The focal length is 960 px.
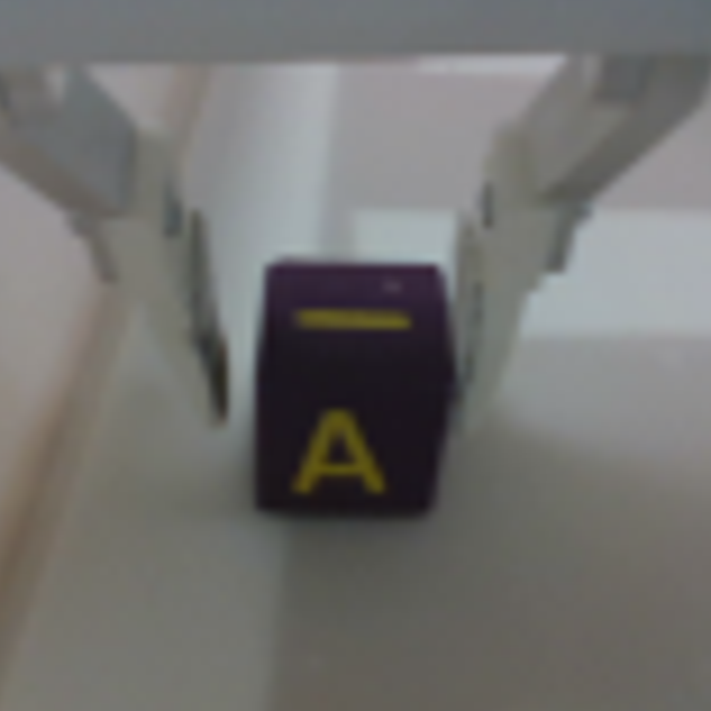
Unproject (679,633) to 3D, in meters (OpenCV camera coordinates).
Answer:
(0.057, 0.049, 0.169)

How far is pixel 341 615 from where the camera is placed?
0.169 meters

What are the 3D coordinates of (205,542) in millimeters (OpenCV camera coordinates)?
(-28, 35, 179)

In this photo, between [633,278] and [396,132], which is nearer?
[633,278]

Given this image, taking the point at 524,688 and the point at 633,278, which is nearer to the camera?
the point at 524,688

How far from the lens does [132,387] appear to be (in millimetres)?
205

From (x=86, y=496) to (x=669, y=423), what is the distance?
120 mm

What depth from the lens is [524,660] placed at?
0.164 meters

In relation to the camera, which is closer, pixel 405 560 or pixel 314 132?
pixel 405 560

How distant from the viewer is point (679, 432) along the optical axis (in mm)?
202

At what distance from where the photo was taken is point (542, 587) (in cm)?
17.5

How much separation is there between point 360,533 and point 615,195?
0.430 feet

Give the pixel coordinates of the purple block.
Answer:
(360, 396)

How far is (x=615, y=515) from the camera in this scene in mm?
186

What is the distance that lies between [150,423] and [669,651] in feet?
0.355

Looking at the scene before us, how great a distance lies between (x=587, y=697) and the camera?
0.524 ft

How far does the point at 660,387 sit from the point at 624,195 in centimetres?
7.2

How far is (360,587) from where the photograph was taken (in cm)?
17.3
